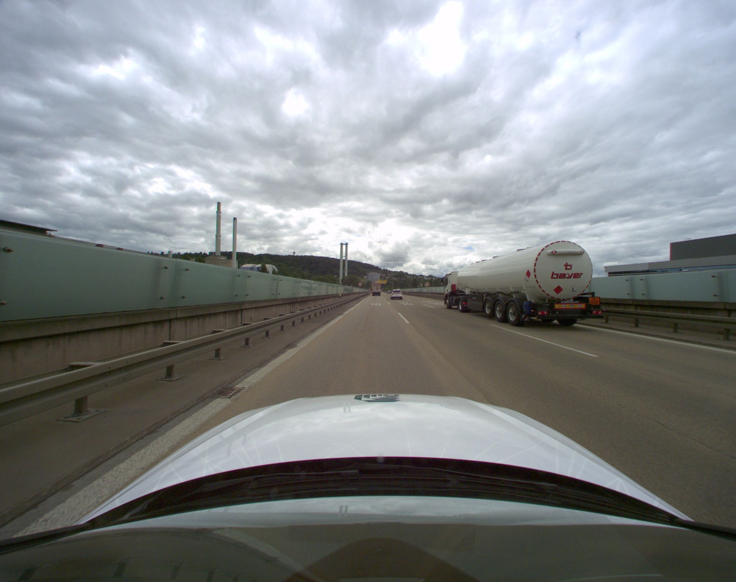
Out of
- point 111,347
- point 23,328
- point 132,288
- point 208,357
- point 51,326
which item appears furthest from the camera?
point 208,357

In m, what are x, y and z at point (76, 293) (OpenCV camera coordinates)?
(-4.21, 0.06, 3.91)

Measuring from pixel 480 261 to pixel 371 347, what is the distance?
1297cm

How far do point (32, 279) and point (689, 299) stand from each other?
1648 centimetres

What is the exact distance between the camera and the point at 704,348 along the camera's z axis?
22.6 feet

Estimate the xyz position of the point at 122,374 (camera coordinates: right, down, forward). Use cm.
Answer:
(-297, 99, 326)

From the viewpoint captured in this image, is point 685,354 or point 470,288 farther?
point 470,288

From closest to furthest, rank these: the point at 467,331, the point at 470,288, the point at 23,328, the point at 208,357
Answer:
the point at 23,328 → the point at 208,357 → the point at 467,331 → the point at 470,288

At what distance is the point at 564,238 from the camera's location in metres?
9.75

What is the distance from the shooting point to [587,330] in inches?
392

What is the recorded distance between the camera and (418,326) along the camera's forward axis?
38.2ft

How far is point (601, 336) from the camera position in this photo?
883 centimetres

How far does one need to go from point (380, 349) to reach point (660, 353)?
6.51 meters

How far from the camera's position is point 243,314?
8.83m

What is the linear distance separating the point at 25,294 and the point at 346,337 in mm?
6764

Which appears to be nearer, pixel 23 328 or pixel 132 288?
pixel 23 328

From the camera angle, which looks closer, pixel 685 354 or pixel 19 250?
pixel 19 250

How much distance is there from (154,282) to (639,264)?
88.3 metres

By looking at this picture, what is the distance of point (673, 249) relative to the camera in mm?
63758

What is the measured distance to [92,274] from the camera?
4.08 metres

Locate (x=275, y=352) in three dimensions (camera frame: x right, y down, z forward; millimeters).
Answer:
(-2390, 1518, 6758)

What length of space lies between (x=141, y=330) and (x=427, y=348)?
6.06m

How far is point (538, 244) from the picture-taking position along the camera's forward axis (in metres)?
11.8
